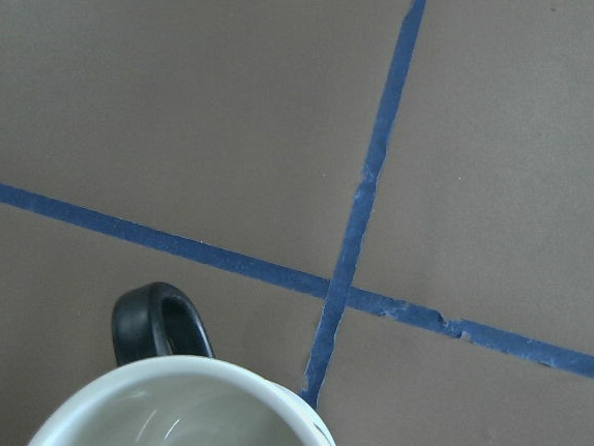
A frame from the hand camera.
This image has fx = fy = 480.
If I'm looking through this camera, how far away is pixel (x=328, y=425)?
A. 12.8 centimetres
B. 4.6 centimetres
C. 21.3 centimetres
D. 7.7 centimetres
C.
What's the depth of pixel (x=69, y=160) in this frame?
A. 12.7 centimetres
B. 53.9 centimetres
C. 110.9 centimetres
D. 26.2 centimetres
D.
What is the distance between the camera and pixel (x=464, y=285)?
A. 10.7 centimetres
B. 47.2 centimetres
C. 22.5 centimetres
C.
